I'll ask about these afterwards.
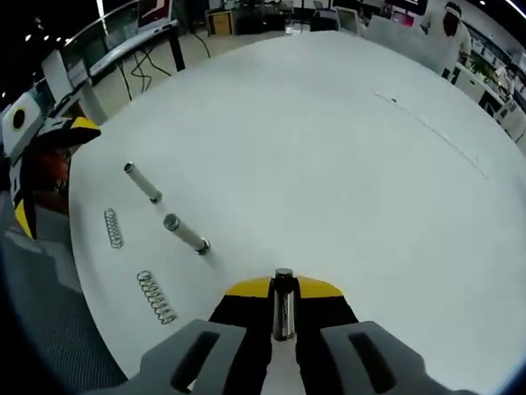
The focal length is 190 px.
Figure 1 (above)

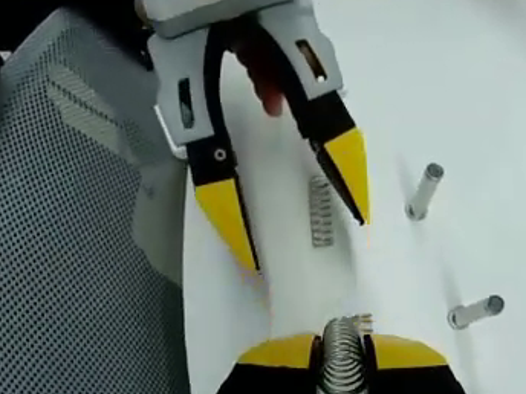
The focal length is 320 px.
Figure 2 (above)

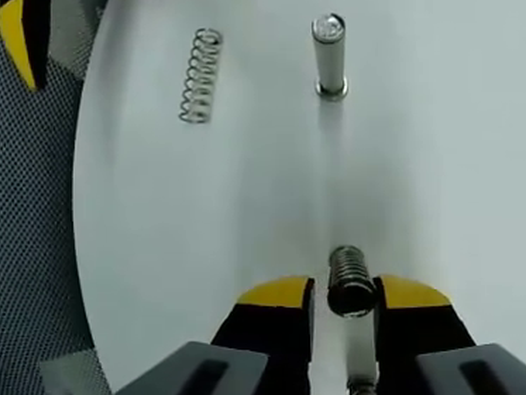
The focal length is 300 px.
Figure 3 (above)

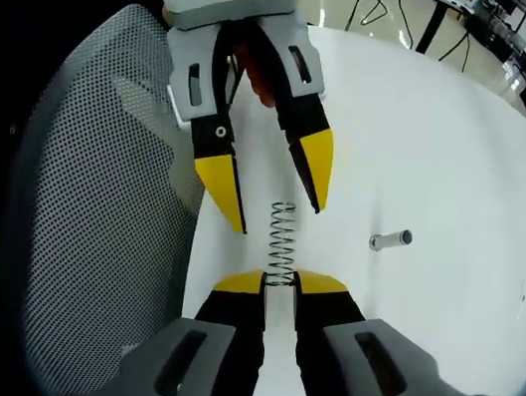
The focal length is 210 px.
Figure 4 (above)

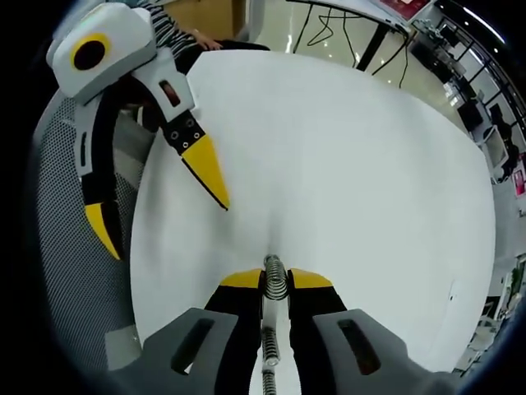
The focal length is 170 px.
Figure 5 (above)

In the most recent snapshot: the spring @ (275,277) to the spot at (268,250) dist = 0.066 m.
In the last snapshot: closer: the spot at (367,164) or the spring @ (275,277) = The spring @ (275,277).
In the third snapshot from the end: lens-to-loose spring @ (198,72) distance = 0.160 m.
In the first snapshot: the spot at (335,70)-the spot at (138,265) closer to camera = The spot at (138,265).
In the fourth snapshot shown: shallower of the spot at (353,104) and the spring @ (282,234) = The spring @ (282,234).
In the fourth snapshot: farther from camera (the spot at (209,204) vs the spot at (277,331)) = The spot at (209,204).
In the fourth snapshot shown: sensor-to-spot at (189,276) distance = 0.194 m.
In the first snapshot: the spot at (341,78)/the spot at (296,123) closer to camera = The spot at (296,123).
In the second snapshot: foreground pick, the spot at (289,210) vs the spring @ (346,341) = The spring @ (346,341).
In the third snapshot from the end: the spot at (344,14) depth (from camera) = 0.141 m.
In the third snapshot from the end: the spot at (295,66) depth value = 0.146 m.
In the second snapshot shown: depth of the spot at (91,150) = 0.222 m.
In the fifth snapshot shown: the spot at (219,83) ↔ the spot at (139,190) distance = 0.204 m.
